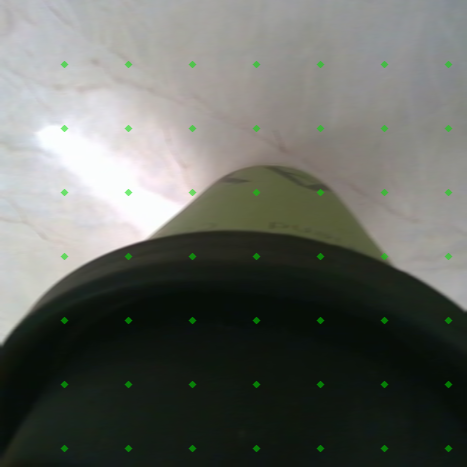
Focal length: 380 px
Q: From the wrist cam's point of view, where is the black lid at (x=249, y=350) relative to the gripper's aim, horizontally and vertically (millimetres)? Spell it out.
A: Zero millimetres right, then forty-two millimetres up
